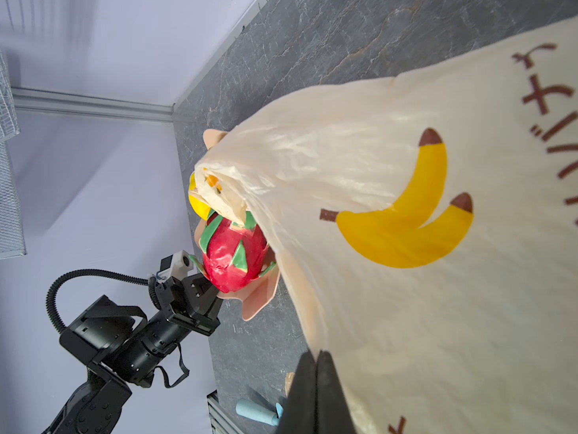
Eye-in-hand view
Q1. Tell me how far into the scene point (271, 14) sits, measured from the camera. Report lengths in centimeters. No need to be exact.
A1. 35

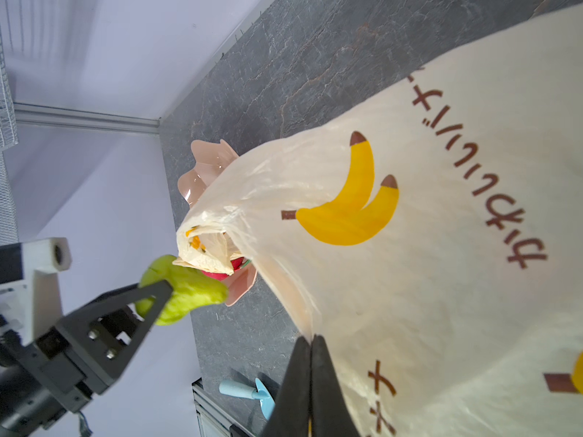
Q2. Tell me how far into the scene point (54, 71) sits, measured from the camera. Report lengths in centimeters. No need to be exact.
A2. 48

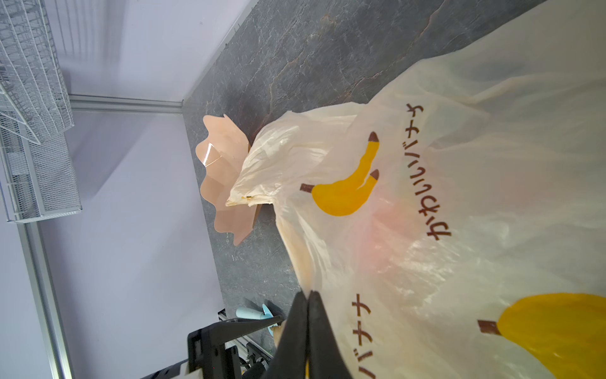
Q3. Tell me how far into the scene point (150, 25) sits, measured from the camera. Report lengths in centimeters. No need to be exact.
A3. 42

